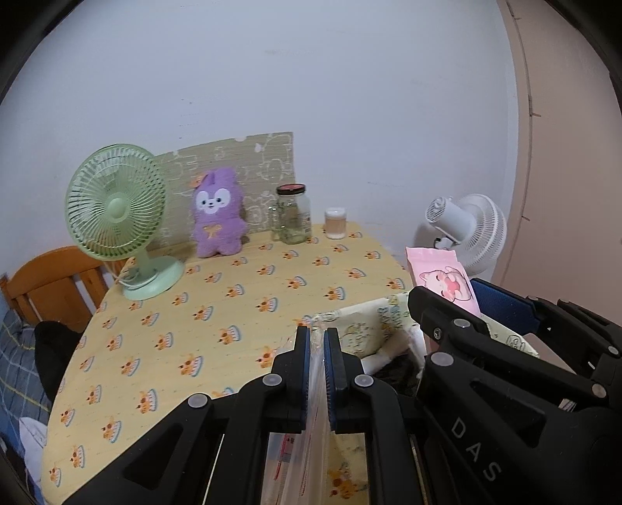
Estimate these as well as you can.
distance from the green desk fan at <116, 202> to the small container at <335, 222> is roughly 48.4 cm
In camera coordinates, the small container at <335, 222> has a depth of 58.5 cm.
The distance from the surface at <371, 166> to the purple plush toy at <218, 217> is 46.0 cm.
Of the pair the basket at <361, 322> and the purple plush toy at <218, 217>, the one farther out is the purple plush toy.
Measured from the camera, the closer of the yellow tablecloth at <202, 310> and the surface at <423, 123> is the yellow tablecloth at <202, 310>.
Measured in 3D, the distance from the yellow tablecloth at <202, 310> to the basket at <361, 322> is 28.6 cm.
